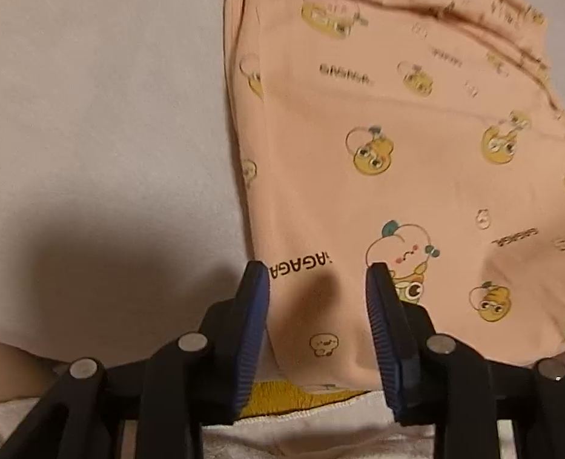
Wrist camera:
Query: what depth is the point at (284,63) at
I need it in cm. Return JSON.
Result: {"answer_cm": 17.5}
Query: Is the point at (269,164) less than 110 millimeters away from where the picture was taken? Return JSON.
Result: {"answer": false}
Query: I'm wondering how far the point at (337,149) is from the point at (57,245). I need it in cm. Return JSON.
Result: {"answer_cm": 13.2}
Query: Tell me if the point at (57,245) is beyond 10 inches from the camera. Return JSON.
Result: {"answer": false}
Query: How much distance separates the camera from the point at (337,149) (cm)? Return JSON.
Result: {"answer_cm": 17.3}
